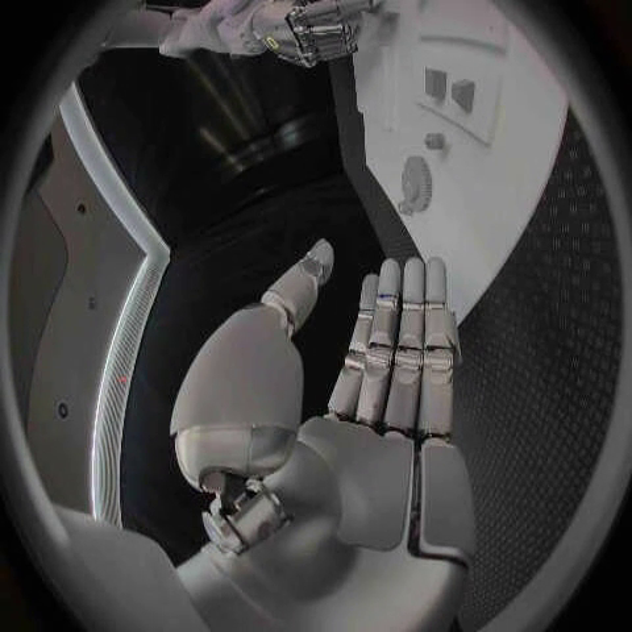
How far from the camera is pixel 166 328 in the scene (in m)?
1.586

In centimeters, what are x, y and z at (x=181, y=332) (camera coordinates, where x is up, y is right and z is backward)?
(-12.5, -138.9, -150.8)

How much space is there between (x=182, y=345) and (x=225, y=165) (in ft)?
4.631

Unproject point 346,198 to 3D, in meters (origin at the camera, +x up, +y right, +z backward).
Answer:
(0.904, 0.273, -1.551)

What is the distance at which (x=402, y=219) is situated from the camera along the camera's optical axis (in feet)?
0.917

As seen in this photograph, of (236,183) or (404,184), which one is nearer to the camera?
(404,184)

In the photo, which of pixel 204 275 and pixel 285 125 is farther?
pixel 204 275

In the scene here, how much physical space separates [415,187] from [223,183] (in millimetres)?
1868

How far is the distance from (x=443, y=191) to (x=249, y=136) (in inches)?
60.97

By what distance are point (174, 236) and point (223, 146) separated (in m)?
1.320

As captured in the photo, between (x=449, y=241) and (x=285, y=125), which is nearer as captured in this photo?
(x=449, y=241)

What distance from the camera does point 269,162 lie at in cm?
136.4

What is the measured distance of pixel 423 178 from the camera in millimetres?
167

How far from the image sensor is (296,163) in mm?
1437

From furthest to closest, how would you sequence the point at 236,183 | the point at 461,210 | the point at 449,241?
1. the point at 236,183
2. the point at 449,241
3. the point at 461,210

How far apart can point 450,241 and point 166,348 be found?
2.235 m

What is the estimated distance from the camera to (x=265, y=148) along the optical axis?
47.98 inches

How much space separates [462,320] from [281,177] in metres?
1.845

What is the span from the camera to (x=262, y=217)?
1.723 meters

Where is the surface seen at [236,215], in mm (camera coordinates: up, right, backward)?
(962, -964, -1864)

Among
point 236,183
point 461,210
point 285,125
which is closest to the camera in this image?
point 461,210

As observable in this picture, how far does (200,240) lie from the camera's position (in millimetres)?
1905

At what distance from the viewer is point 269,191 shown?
1679 mm
